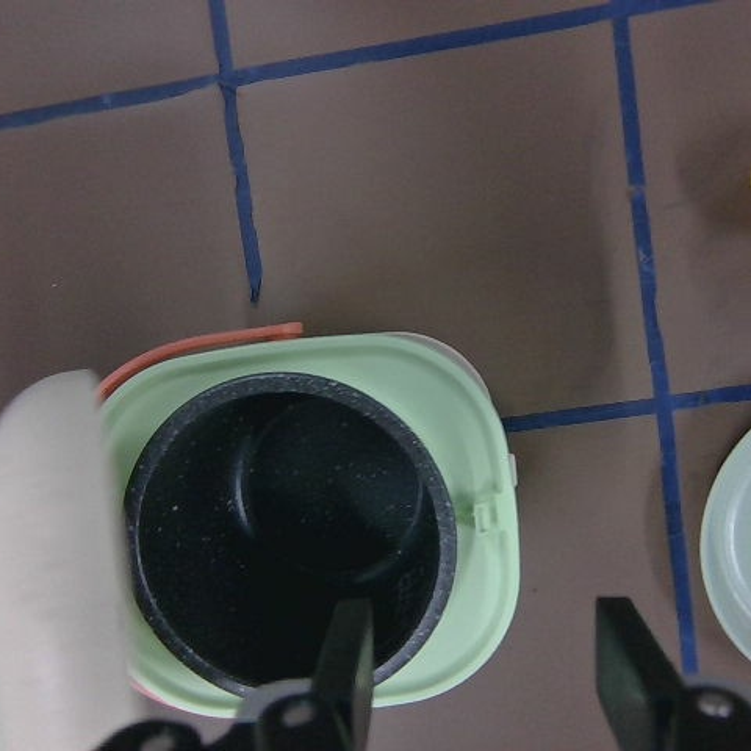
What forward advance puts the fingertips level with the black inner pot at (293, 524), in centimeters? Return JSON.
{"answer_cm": 25.7}
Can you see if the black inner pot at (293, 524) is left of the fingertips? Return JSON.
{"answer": true}
